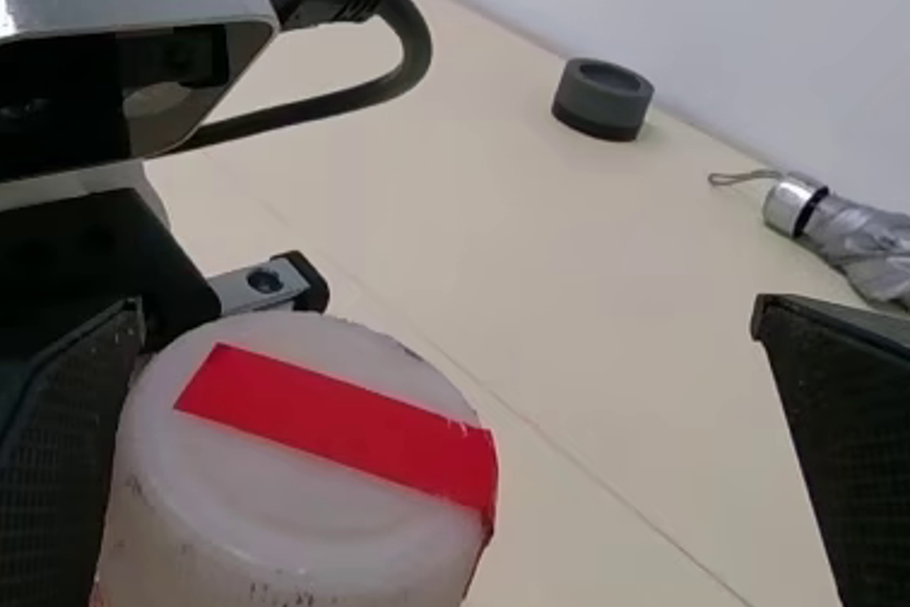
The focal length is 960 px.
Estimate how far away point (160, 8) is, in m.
0.112
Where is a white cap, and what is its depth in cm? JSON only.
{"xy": [287, 584], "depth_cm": 9.0}
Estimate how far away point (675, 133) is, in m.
0.707
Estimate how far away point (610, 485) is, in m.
0.359
